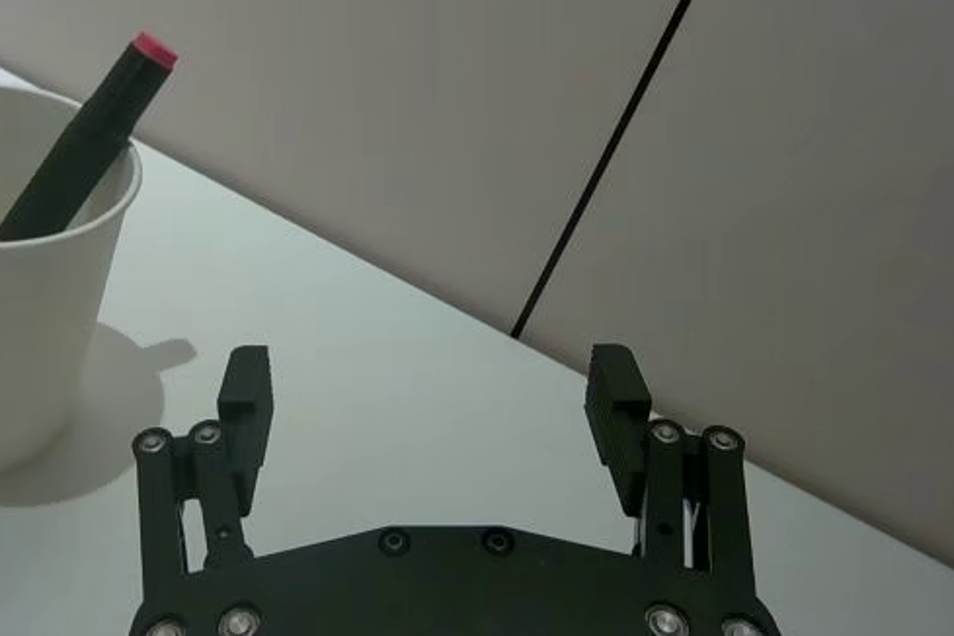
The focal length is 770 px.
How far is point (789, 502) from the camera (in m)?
0.367
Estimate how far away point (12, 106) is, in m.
0.249
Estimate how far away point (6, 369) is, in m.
0.226
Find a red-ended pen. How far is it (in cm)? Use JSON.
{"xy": [94, 137], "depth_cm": 23.2}
